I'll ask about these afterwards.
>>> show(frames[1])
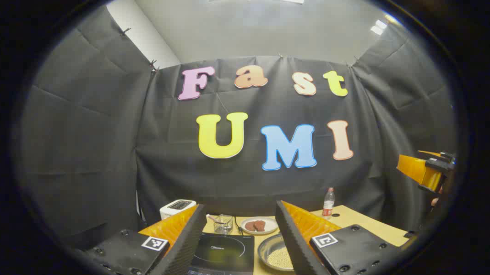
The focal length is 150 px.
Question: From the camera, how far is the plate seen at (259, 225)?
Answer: 662 mm or so.

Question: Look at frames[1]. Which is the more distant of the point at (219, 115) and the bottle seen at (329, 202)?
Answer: The point at (219, 115) is further away.

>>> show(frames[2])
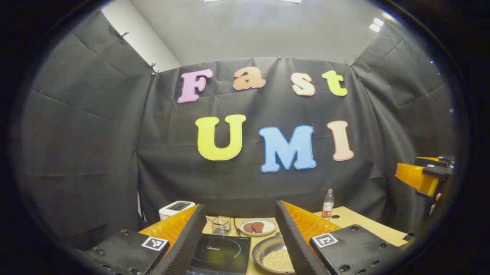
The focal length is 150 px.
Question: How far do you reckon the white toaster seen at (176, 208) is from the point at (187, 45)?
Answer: About 3068 mm, straight-line.

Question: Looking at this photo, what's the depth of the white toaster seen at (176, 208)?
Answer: Close to 593 mm.

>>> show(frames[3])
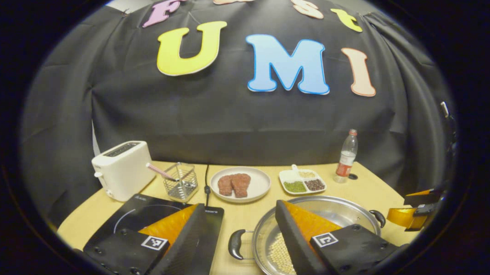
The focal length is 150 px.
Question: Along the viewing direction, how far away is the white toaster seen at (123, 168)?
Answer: The depth is 332 mm.

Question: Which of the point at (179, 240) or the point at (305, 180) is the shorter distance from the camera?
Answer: Closer: the point at (179, 240)

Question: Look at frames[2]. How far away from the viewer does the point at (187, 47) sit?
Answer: Looks like 2256 mm.

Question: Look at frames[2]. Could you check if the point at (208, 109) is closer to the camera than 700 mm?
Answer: no

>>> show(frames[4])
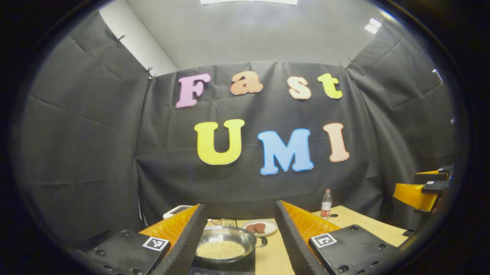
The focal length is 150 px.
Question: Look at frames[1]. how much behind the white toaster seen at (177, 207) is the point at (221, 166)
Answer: About 325 mm.

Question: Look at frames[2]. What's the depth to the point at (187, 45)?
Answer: Looks like 2204 mm.

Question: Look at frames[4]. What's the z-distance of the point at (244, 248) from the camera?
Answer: It's roughly 428 mm from the lens.

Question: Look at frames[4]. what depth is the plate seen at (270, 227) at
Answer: Estimated at 697 mm.

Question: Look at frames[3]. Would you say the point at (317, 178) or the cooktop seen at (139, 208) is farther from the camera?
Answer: That would be the point at (317, 178).

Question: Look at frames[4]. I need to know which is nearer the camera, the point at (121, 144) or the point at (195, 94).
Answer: The point at (121, 144) is closer to the camera.

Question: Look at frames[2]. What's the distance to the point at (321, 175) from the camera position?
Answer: Its depth is about 862 mm.

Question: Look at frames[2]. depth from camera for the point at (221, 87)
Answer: The point at (221, 87) sits about 1100 mm away.

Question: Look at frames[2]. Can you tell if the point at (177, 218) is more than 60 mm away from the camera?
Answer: yes

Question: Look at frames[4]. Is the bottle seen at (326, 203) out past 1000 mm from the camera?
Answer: no

